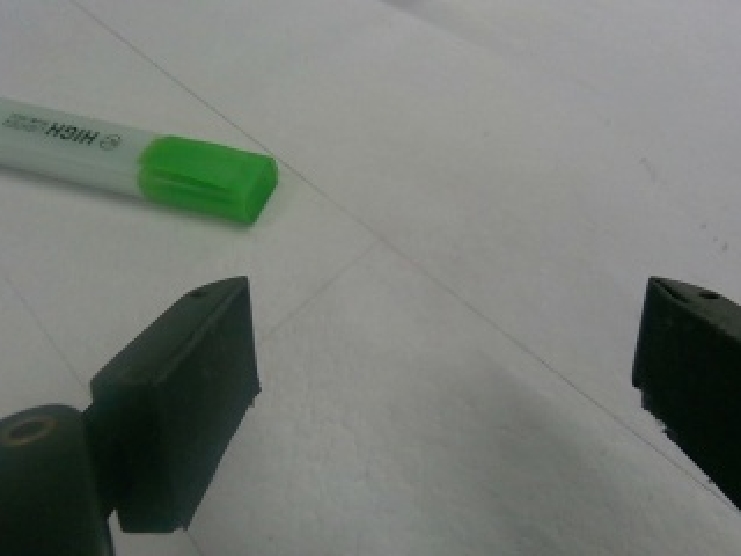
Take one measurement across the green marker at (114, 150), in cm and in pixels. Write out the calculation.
Physical size ~ 2.4 cm
Edges: (106, 189), (120, 125)
Size in the image = sqrt((120 - 106)**2 + (189 - 125)**2) = 66 px
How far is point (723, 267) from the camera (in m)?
0.157
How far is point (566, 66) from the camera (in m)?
0.211
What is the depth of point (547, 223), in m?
0.168
